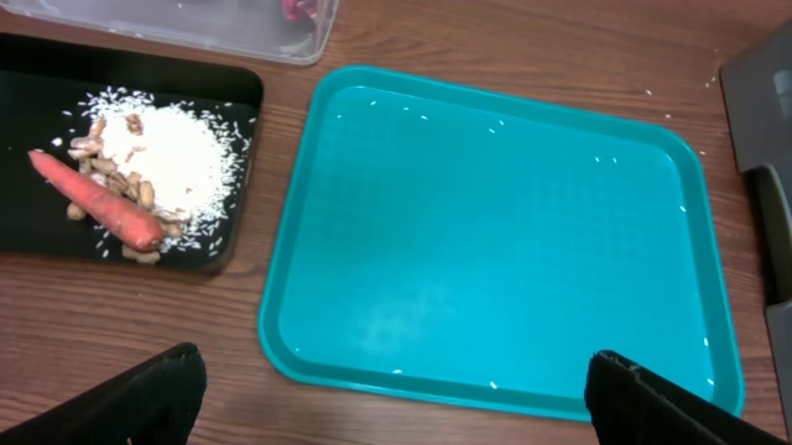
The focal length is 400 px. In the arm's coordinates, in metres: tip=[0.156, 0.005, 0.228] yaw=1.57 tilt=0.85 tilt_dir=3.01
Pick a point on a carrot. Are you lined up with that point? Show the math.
Carrot: pixel (128, 221)
Where the gripper would land if lowered vertically: (348, 378)
Error right in the image ≈ -0.170 m
Error up in the image ≈ 0.105 m
Image right, in the arm's axes = (cos(yaw), sin(yaw)) = (cos(1.57), sin(1.57)) = (0.001, 1.000)
Image up, in the arm's axes = (-sin(yaw), cos(yaw)) = (-1.000, 0.001)
Move = error right * image right + error up * image up = -0.170 * (0.001, 1.000) + 0.105 * (-1.000, 0.001) = (-0.105, -0.170) m
New position = tip + move = (0.156, 0.005) + (-0.105, -0.170) = (0.051, -0.165) m
Distance to move = sqrt((-0.105)^2 + (-0.170)^2) = 0.200 m
Lined up (within 0.02 m)? 0.200 >= 0.02, so no
